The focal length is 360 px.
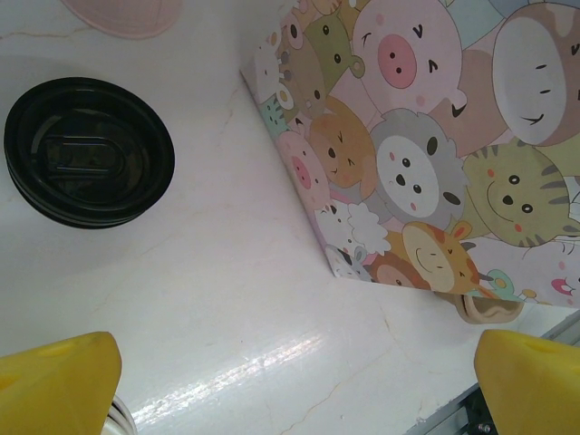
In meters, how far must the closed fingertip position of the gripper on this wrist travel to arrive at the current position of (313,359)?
0.249

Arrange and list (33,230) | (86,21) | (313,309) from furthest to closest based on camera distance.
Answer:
(313,309) > (86,21) > (33,230)

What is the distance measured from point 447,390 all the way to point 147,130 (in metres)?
0.413

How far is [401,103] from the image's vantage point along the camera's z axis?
0.188m

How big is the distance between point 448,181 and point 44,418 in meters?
0.185

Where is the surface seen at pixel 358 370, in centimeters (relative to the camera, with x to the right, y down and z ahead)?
(6.6, 15.0, 34.7)

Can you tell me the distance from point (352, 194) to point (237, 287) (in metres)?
0.122

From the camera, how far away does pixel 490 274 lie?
0.638 feet

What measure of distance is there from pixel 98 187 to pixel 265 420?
22.7 centimetres

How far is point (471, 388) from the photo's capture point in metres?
0.426

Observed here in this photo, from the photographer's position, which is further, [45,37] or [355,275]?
[355,275]

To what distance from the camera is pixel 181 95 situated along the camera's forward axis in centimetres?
28.3

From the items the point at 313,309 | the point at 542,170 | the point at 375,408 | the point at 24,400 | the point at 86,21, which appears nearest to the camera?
the point at 24,400

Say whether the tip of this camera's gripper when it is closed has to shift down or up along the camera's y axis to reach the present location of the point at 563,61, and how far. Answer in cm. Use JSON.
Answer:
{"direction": "up", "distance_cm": 9.0}

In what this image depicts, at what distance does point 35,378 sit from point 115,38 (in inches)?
10.53

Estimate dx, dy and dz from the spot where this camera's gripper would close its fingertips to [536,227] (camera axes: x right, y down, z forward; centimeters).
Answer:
(11.1, -3.0, 6.8)

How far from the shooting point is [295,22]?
0.223 metres

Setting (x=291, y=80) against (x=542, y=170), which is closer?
(x=542, y=170)

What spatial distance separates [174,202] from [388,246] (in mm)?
164

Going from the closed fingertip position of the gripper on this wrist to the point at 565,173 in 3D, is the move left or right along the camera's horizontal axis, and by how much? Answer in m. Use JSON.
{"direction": "right", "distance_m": 0.109}

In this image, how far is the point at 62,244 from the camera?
0.780 feet

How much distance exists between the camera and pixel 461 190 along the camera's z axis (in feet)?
0.598

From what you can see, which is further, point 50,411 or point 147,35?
point 147,35

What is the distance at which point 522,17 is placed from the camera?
0.130 meters

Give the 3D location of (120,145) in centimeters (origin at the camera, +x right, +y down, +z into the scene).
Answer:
(-11.4, -4.8, 23.6)

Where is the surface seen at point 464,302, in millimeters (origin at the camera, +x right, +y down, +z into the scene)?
(170, 83, 345)

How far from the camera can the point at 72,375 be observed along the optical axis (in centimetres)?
7.7
